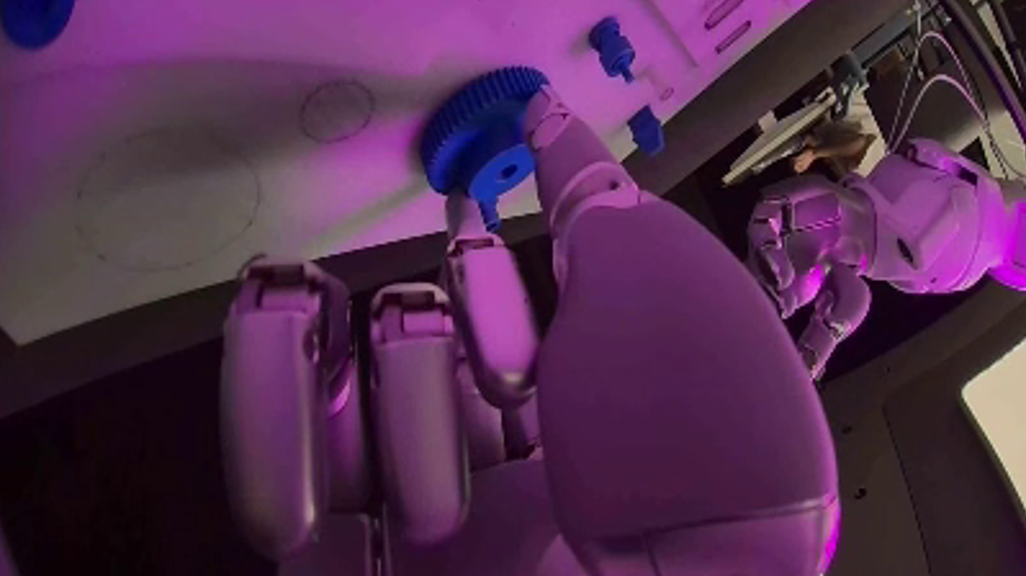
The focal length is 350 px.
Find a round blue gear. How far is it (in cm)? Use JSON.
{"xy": [477, 145], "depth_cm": 13.1}
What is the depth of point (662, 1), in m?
0.12
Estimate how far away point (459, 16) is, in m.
0.09
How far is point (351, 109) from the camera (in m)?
0.09
